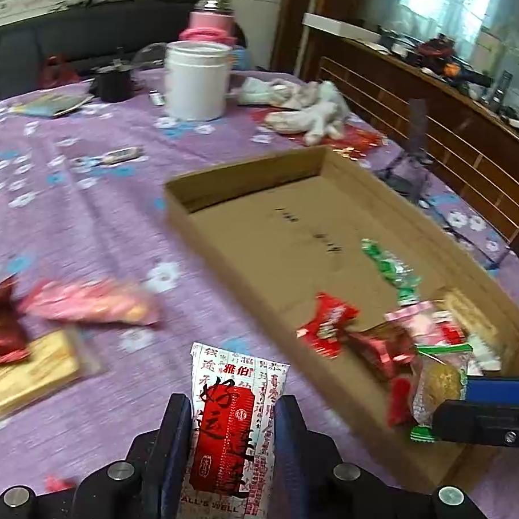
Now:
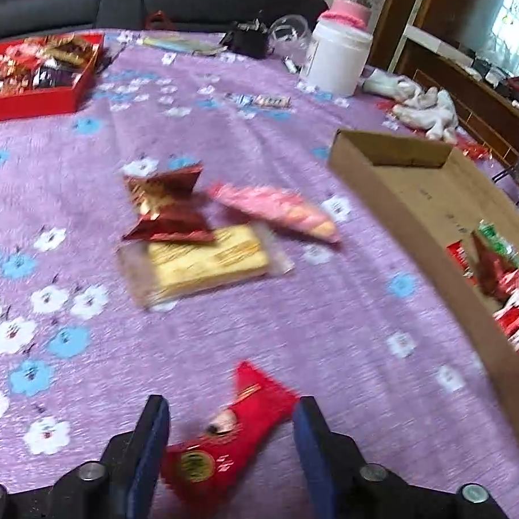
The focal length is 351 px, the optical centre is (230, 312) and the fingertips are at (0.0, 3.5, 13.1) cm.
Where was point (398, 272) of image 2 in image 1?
[230, 336]
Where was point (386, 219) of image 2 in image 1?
[219, 274]
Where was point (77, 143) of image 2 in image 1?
out of view
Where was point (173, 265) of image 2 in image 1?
out of view
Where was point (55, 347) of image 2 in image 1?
out of view
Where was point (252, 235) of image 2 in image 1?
[64, 339]
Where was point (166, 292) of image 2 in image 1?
out of view
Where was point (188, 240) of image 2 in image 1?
[6, 362]
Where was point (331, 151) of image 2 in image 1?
[168, 204]
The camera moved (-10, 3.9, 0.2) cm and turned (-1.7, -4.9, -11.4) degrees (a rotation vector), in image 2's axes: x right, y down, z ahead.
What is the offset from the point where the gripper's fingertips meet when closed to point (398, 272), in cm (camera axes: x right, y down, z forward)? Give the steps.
In image 1: (230, 336)
Lens distortion: too large to triangulate
Estimated depth ≈ 22.7 cm
Right of the camera ≈ 11.9 cm
Down from the camera ≈ -2.8 cm
From the fingertips = (right, down, depth) − fingertips = (11.9, -2.8, 22.7) − (0.0, 3.5, 13.1) = (11.9, -6.3, 9.6) cm
Between the fingers? no
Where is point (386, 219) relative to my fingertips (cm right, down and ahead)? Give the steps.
In image 1: (219, 274)
Lens distortion: too large to triangulate
Estimated depth ≈ 24.4 cm
Right of the camera ≈ 12.0 cm
Down from the camera ≈ -7.1 cm
From the fingertips = (right, down, depth) − fingertips = (12.0, -7.1, 24.4) − (0.0, 3.5, 13.1) = (12.0, -10.6, 11.3) cm
Between the fingers? no
